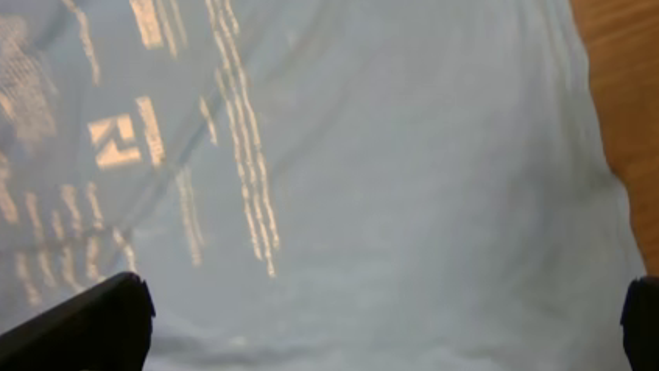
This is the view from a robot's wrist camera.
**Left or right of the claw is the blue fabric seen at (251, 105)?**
left

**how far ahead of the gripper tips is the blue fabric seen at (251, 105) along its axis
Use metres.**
0.277

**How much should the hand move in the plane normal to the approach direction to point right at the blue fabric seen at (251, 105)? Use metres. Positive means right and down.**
(-0.103, 0.079)

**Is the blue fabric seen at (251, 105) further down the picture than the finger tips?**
no

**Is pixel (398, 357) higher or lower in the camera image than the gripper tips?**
lower

